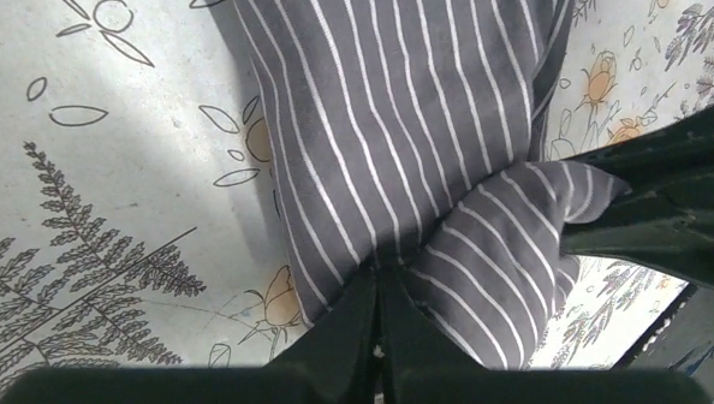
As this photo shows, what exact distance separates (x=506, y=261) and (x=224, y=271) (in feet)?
0.231

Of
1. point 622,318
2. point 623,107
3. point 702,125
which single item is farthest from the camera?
point 622,318

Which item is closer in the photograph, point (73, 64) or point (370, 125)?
point (73, 64)

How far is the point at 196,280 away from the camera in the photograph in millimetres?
128

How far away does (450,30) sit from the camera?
0.421 ft

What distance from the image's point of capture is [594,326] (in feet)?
0.777

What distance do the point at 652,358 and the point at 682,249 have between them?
17.1 centimetres

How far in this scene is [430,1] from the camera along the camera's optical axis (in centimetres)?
12.5

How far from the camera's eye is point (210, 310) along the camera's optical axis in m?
0.132

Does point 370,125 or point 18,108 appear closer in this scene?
point 18,108

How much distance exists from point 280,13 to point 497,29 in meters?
0.057

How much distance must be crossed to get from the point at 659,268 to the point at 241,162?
0.123m

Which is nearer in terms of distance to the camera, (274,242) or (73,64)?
(73,64)

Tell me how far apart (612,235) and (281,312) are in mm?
93

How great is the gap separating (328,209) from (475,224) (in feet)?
0.123

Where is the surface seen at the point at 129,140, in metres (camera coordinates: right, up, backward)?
(-0.048, 0.013, -0.112)

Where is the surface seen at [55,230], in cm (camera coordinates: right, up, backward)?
(-6.1, -0.6, -10.9)

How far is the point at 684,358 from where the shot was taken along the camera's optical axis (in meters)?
0.303

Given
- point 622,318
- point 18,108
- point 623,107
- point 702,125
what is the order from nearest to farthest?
point 18,108, point 702,125, point 623,107, point 622,318

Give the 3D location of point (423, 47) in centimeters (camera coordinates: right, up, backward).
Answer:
(1.7, 3.8, -12.7)

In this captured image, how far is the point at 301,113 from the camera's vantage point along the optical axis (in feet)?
0.384

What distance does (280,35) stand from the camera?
0.112 meters

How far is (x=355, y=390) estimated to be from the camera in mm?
69
